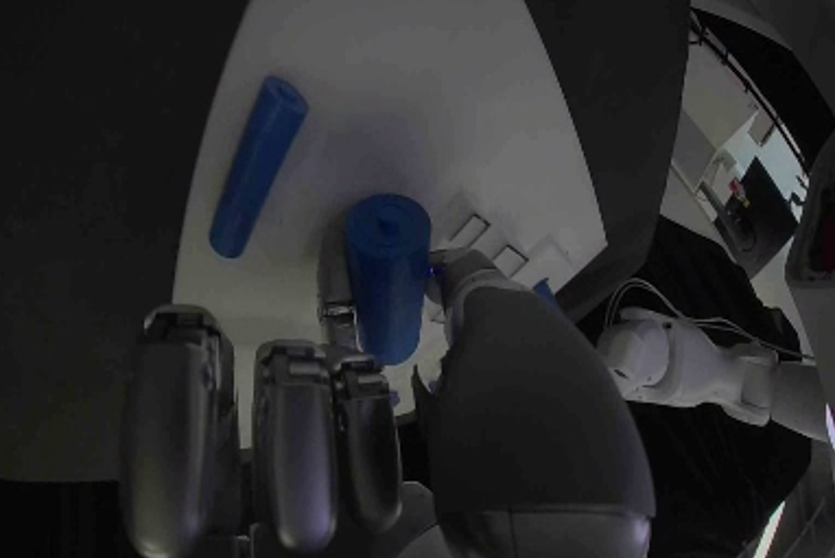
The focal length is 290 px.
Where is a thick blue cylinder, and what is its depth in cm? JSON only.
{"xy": [276, 117], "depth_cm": 6.3}
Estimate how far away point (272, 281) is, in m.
0.122
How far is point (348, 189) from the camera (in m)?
0.106
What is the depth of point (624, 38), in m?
0.095
